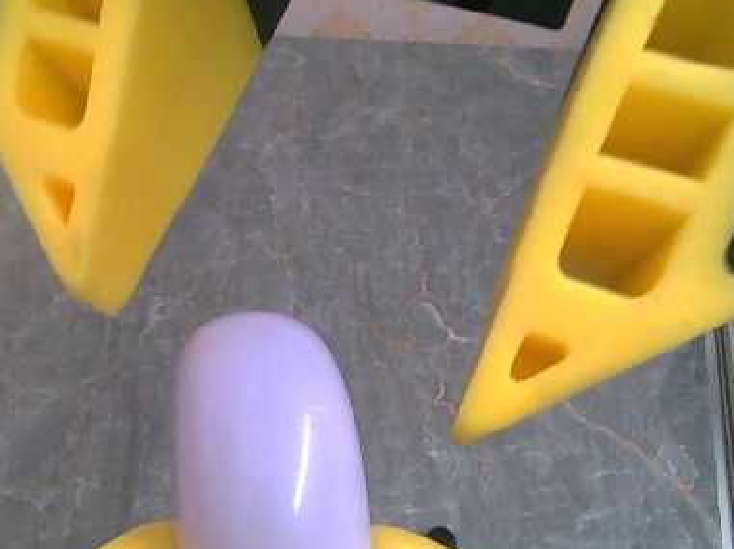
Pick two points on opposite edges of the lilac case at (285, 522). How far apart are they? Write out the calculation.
Real span ≈ 1.9 cm
Opposite edges: (178, 522), (368, 522)
Span in pixels = 368 − 178 = 190 px
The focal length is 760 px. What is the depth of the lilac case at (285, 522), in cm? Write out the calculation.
Distance from the camera = focal length × real span ÷ span in pixels = 760 × 1.9 ÷ 190 = 7.6 cm
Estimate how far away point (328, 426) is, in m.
0.077
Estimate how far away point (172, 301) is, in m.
0.506
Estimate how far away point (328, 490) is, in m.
0.074
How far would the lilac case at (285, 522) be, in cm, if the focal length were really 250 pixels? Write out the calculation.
Distance from the camera = focal length × real span ÷ span in pixels = 250 × 1.9 ÷ 190 = 2.5 cm
